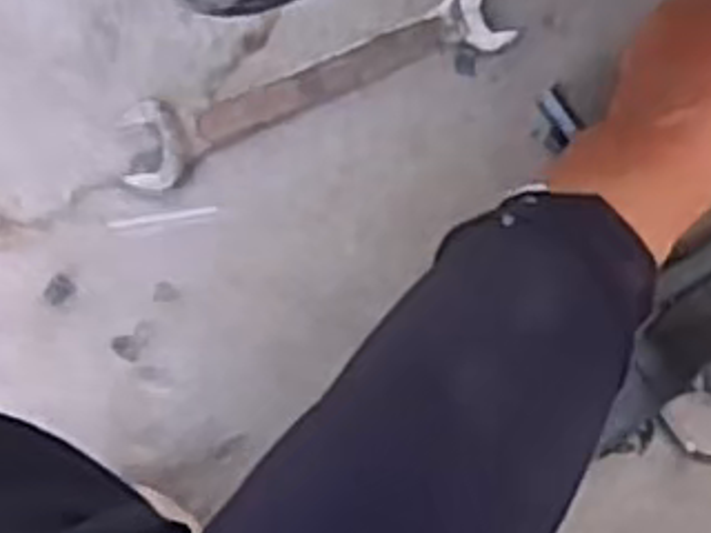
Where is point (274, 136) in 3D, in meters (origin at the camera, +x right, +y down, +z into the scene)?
(-0.037, -0.060, 0.613)

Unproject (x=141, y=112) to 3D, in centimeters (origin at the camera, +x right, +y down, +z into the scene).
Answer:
(-9.7, -7.0, 61.2)

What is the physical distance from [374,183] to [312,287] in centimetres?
5.6

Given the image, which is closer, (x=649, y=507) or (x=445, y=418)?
(x=445, y=418)

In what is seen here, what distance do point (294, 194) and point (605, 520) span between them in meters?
0.215

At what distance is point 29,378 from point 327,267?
15.1 centimetres

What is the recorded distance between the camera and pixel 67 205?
627mm

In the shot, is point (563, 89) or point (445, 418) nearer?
point (445, 418)

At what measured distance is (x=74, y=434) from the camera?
0.641 meters

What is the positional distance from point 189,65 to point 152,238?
8.2cm

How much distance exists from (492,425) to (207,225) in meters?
0.311

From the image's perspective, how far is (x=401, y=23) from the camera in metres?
0.605

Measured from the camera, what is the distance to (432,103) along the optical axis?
0.611m

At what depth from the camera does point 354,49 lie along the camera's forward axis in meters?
0.604

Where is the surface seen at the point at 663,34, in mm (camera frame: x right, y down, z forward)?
(122, -92, 520)

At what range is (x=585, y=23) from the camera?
0.603m

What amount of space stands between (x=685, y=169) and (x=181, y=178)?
0.256 meters

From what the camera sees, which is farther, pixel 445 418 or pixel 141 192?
pixel 141 192

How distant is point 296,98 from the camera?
0.609 metres

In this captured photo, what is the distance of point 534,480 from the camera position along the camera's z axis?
0.344 metres

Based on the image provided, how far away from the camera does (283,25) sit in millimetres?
613
